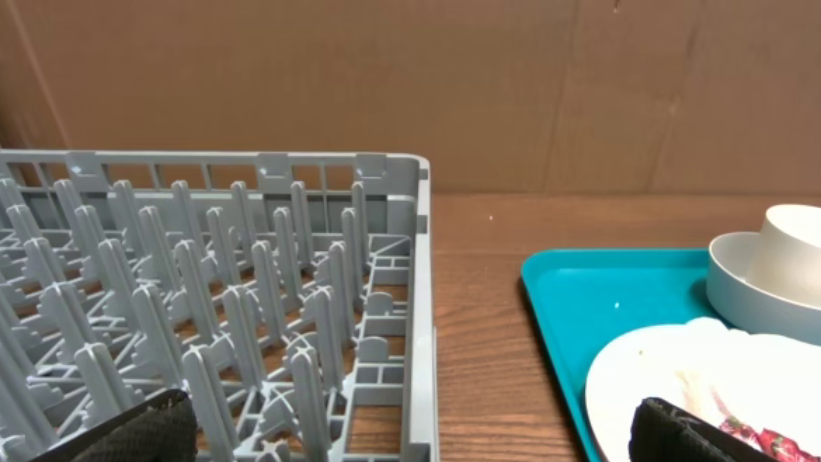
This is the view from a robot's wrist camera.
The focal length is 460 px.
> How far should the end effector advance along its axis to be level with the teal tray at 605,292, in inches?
11.2
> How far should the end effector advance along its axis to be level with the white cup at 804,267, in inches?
8.3
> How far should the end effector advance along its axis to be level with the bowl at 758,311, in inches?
8.6
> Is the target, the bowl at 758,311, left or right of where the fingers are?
right
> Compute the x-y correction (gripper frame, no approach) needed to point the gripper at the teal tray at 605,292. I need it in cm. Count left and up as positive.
-17.2, -14.1
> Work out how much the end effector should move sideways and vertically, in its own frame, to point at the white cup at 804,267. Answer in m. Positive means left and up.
-0.275, -0.076
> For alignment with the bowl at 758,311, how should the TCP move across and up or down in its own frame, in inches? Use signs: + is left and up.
-10.3, -4.6
